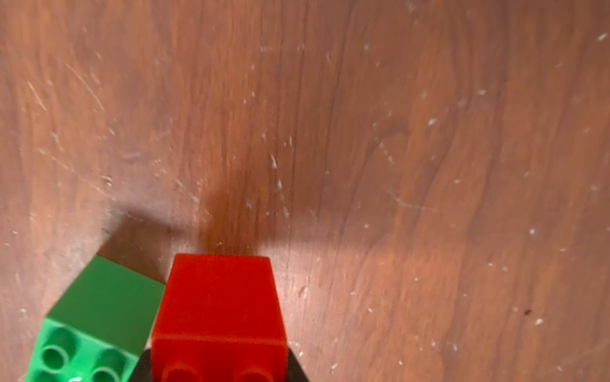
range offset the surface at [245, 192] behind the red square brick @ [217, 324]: 0.049 m.
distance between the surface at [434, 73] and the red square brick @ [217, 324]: 0.107 m.
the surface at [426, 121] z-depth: 0.135 m.
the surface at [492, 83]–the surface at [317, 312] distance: 0.101 m.
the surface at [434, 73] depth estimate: 0.131 m.
